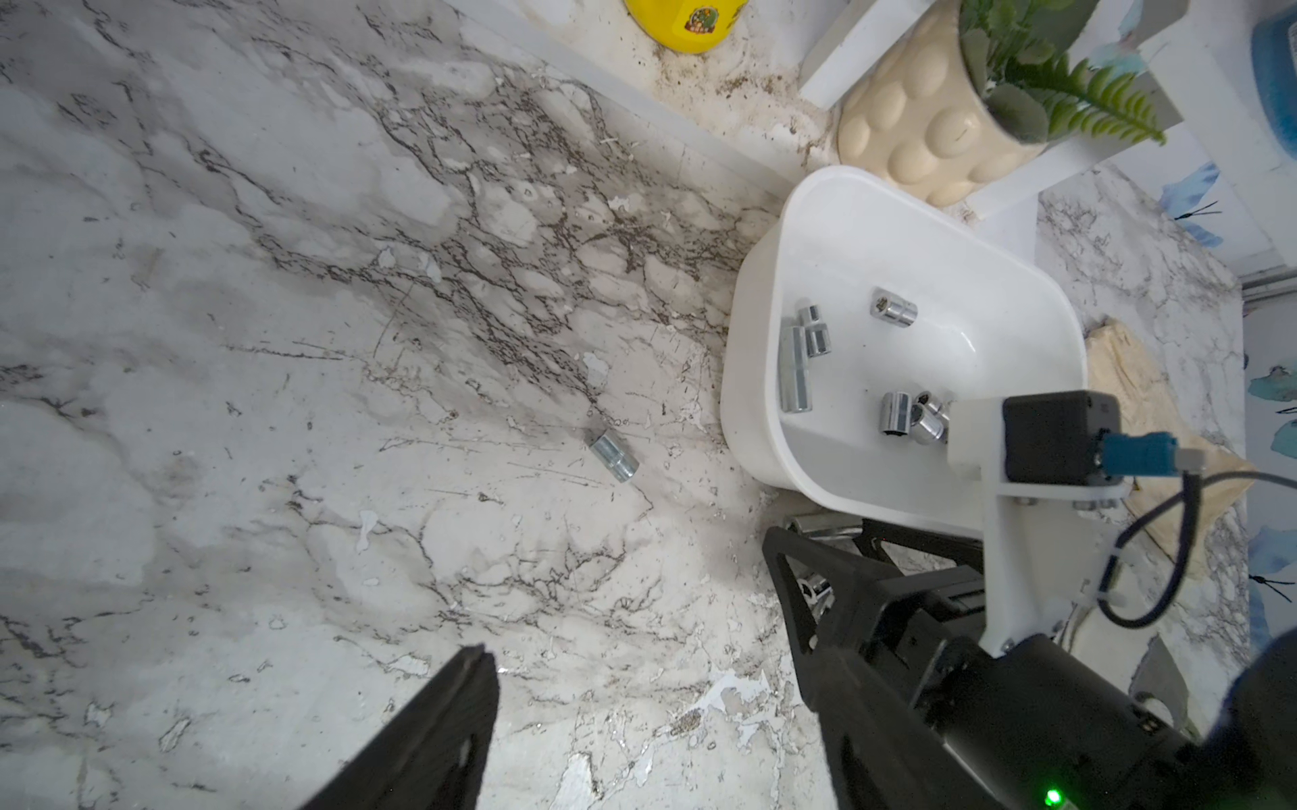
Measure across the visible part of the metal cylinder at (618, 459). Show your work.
Physical size: about 2.5 cm
Endpoints: (600, 437), (632, 476)
Size in the image = sqrt((632 - 600)^2 + (476 - 437)^2) = 50 px
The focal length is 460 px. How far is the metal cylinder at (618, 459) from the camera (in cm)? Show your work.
Distance = focal length * physical size / size in the image = 460 * 2.5 / 50 = 23.0 cm
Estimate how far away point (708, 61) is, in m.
0.271
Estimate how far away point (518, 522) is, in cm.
21.8
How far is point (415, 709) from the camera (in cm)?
7.5
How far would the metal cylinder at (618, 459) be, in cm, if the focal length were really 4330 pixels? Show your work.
Distance = focal length * physical size / size in the image = 4330 * 2.5 / 50 = 216.5 cm
